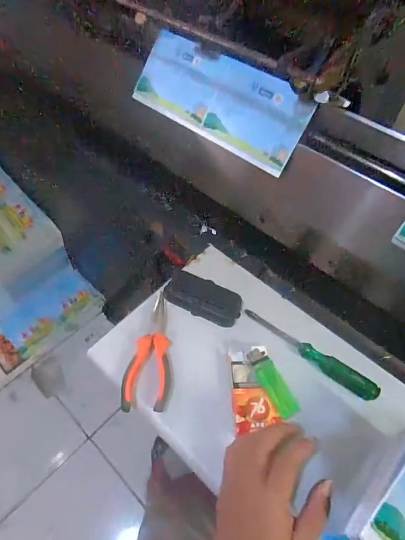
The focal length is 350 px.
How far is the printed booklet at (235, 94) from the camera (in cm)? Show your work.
Opposite edges: (148, 57), (299, 139)
Physical span across the view: about 27.0 cm
Span in the image = sqrt((299 - 148)^2 + (139 - 57)^2) = 172 px
Depth = focal length * physical span / span in the image = 350 * 27.0 / 172 = 54.9 cm
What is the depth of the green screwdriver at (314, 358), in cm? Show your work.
Opposite edges: (244, 310), (378, 397)
Physical span across the view: about 20.4 cm
Span in the image = sqrt((378 - 244)^2 + (397 - 310)^2) = 160 px
Depth = focal length * physical span / span in the image = 350 * 20.4 / 160 = 44.6 cm
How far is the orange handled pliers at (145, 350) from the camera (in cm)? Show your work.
Opposite edges: (160, 291), (160, 412)
Physical span across the view: about 15.6 cm
Span in the image = 412 - 291 = 121 px
Depth = focal length * physical span / span in the image = 350 * 15.6 / 121 = 45.1 cm
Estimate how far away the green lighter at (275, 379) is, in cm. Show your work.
Opposite edges: (251, 348), (292, 417)
Physical span across the view: about 9.4 cm
Span in the image = sqrt((292 - 251)^2 + (417 - 348)^2) = 80 px
Depth = focal length * physical span / span in the image = 350 * 9.4 / 80 = 41.1 cm
